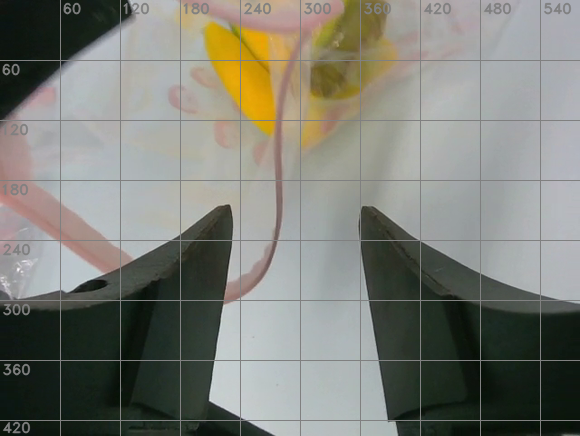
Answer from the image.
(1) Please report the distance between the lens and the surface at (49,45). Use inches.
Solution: 4.6 inches
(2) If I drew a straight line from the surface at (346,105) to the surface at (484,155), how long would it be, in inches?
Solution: 4.6 inches
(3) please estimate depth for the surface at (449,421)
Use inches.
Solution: 2.8 inches
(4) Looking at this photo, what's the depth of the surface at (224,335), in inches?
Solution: 12.3 inches
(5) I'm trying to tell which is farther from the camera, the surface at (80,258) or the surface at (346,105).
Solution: The surface at (80,258)
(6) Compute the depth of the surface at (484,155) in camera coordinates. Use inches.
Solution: 11.3 inches
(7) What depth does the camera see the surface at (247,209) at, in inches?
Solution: 12.6 inches
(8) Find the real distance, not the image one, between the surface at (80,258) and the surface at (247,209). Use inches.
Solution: 7.7 inches
